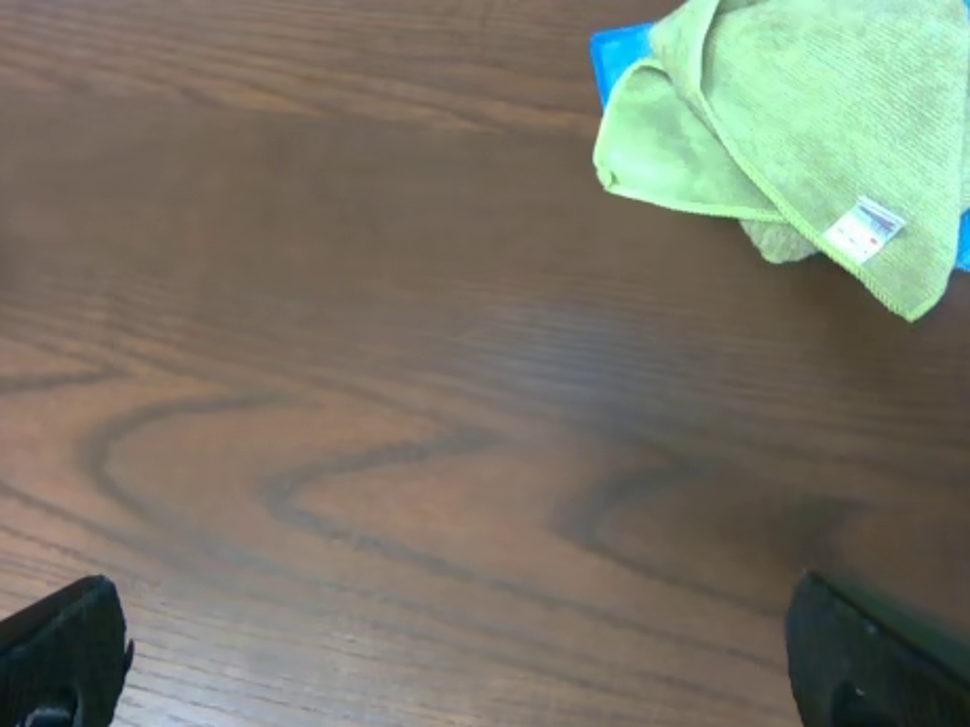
The along-axis distance from the fingertips to the white tag at column 865, row 224 works out to 23.0 cm.
In the eye-in-hand camera, the up/down gap between the gripper's aim and the white tag at column 865, row 224 is 0.8 cm up.
The off-center distance of the white tag at column 865, row 224 from the gripper centerline is 18.4 cm to the right.
